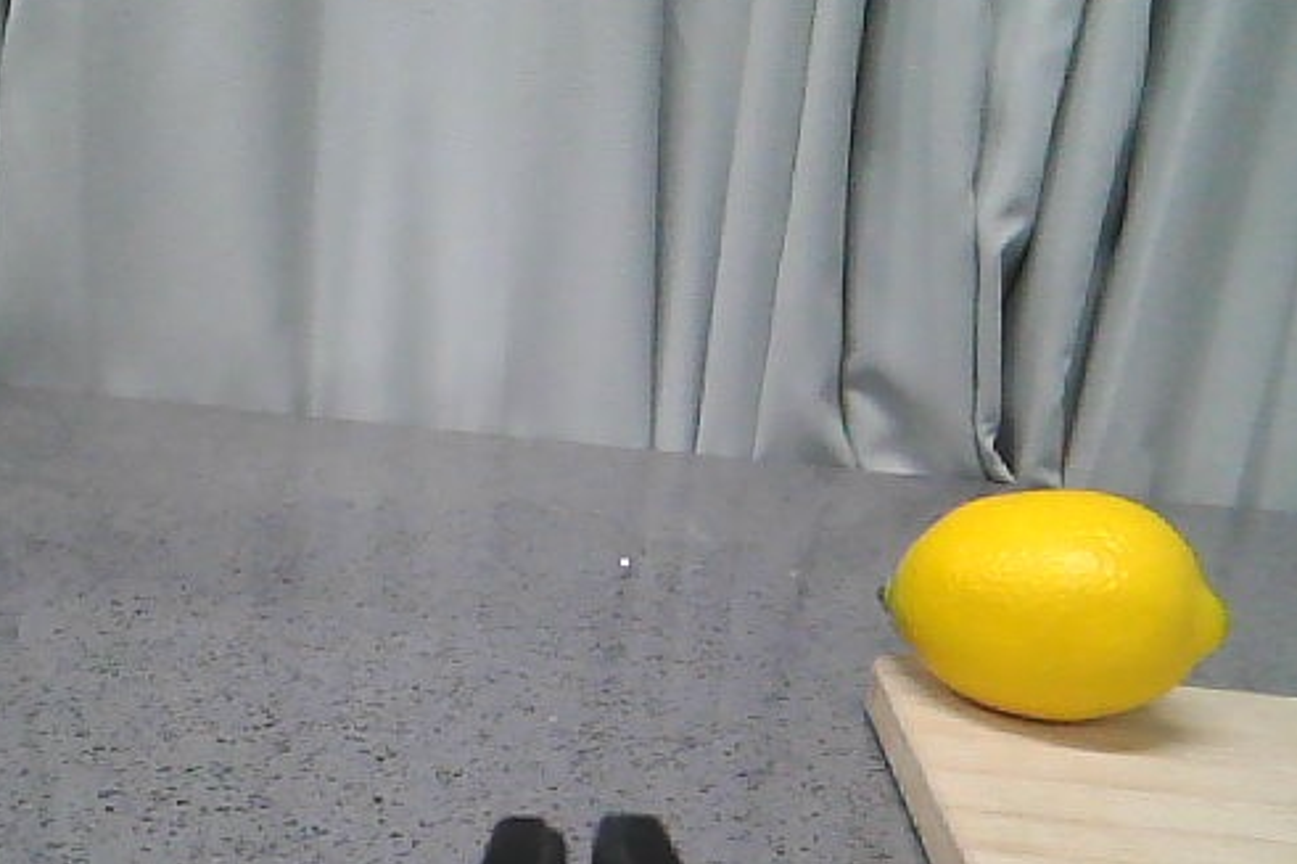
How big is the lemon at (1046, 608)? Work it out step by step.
Actual size ≈ 7.6 cm
Edge pixels: (934, 673), (1177, 533)
Size in the image = √((1177 − 934)² + (673 − 533)²) = 280 px
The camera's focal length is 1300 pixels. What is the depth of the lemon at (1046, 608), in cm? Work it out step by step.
Depth = focal length × actual size ÷ size in the image = 1300 × 7.6 ÷ 280 = 35.3 cm
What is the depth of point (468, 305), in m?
0.721
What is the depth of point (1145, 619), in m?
0.351
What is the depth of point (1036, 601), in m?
0.357
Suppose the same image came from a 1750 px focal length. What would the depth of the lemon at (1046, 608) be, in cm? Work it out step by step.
Depth = focal length × actual size ÷ size in the image = 1750 × 7.6 ÷ 280 = 47.5 cm
